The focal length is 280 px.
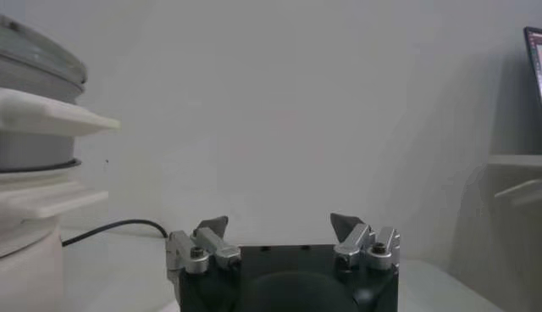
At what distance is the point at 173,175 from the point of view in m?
0.500

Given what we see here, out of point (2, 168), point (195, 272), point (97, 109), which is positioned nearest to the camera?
point (195, 272)

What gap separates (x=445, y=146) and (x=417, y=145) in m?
0.060

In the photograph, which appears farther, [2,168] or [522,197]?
[522,197]

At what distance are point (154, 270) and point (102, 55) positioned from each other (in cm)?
37.4

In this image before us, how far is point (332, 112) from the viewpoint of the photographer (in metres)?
0.516

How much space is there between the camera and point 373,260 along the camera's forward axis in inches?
5.58

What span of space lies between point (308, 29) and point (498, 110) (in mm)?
407

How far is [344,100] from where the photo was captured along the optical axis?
1.696 feet

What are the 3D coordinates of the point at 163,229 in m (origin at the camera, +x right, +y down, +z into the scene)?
(-0.199, 0.124, 0.506)

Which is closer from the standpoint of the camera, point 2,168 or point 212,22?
point 2,168

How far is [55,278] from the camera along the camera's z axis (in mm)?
227

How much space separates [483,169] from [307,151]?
0.360 metres

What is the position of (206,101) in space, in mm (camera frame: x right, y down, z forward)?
(-119, -106, 497)

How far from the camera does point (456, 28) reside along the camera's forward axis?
52.7 centimetres

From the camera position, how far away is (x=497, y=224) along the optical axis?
1.842 ft

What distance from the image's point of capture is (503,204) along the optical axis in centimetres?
55.9
